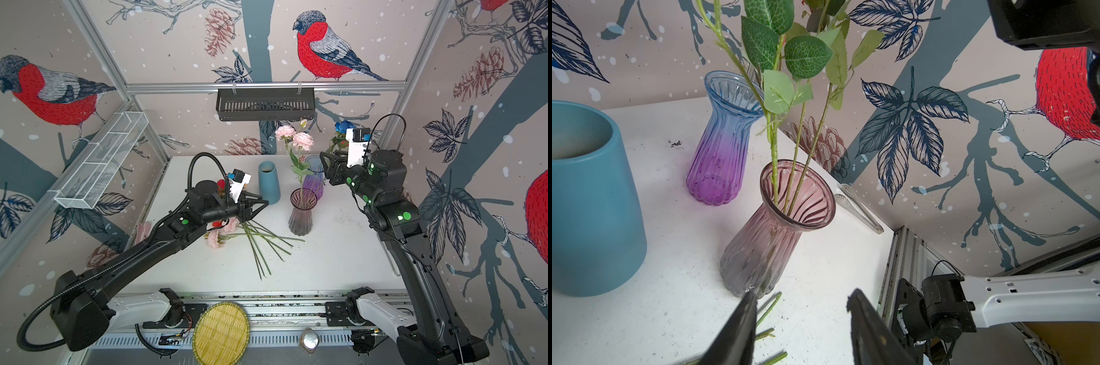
The teal vase at [569, 197] is on the left or the right of the end effector?
Left.

How far ahead of the fingertips, in the direction they point, is the teal vase at [569, 197]?
About 7.9 cm along the axis.

Based on the wrist camera, what up or down move of the end effector aligns it with the teal vase at [569, 197]?
That's 0.3 cm up, gripper frame.

